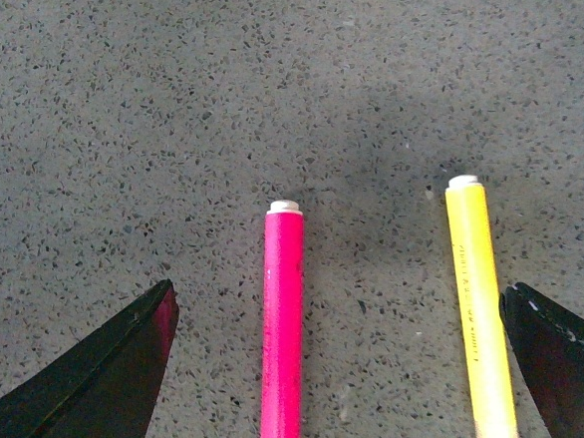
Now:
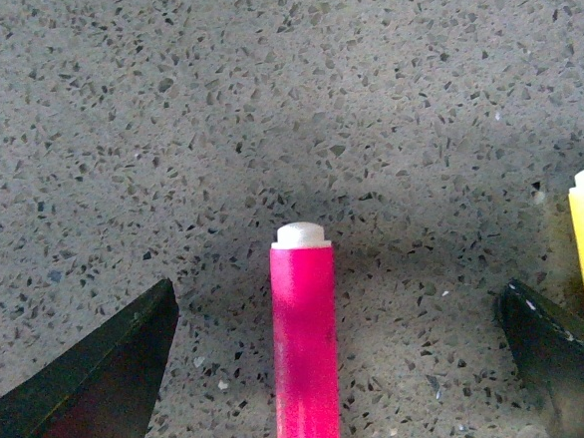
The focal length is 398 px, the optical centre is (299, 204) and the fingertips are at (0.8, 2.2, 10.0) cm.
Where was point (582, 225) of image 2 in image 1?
[450, 210]
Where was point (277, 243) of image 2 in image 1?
[270, 210]
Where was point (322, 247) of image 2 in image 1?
[297, 214]
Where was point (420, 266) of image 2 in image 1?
[356, 233]
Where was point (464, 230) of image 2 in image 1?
[384, 212]
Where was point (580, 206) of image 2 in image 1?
[450, 199]
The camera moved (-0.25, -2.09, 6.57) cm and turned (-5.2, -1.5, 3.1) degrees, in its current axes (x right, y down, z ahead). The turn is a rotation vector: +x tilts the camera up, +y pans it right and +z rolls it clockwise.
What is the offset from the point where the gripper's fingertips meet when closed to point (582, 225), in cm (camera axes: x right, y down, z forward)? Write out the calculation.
Same point in image 1: (450, 210)
Lens distortion: small
Corrected for the turn = (450, 210) rotated by (5.2, 1.5, -3.1) degrees = (462, 165)
Parallax in x = 462 - 582 = -120 px
Pixels from centre = 462 - 299 = 163 px
Depth = (focal length × move right - pixels from centre × move ahead) / parallax = (398 × (-0.25) - 163 × 6.57) / (-120) = (-99.5 - 1070.91) / (-120) = -1170.41 / (-120) = 9.8 cm
Right of the camera = (x - centre x) × depth / focal length = (582 - 299) × 9.8 / 398 = 7.0 cm
Down from the camera = (y - centre y) × depth / focal length = (225 - 204) × 9.8 / 398 = 0.5 cm
From the fingertips = (right, down, depth) - fingertips = (7.0, 0.5, 9.8) - (0.8, 2.2, 10.0) = (6.2, -1.7, -0.2) cm
Would the fingertips close on that exact spot? no
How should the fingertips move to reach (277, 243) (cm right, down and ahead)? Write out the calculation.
Same point in image 1: (270, 210)
Lens distortion: small
Corrected for the turn = (270, 210) rotated by (5.2, 1.5, -3.1) degrees = (280, 175)
Parallax in y = 175 - 243 = -68 px
Pixels from centre = 175 - 204 = -29 px
Depth = (focal length × move down - pixels from centre × move ahead) / parallax = (398 × (-2.09) - (-29) × 6.57) / (-68) = (-831.82 - (-190.53)) / (-68) = -641.29 / (-68) = 9.4 cm
Right of the camera = (x - centre x) × depth / focal length = (277 - 299) × 9.4 / 398 = -0.5 cm
Down from the camera = (y - centre y) × depth / focal length = (243 - 204) × 9.4 / 398 = 0.9 cm
From the fingertips = (right, down, depth) - fingertips = (-0.5, 0.9, 9.4) - (0.8, 2.2, 10.0) = (-1.3, -1.3, -0.6) cm
Would the fingertips close on that exact spot? maybe
